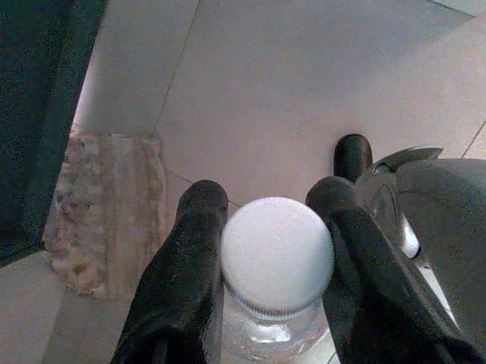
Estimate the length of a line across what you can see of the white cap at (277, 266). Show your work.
True span ≈ 2.9 cm
Opposite edges: (277, 197), (277, 317)
Span in the image = 317 - 197 = 120 px
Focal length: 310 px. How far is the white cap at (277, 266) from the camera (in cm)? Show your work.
Depth = focal length × true span / span in the image = 310 × 2.9 / 120 = 7.5 cm
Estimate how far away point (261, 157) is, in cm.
62.7
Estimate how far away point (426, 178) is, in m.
0.212
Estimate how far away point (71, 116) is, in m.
0.661
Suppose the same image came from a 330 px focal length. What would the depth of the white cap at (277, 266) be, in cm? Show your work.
Depth = focal length × true span / span in the image = 330 × 2.9 / 120 = 8.0 cm
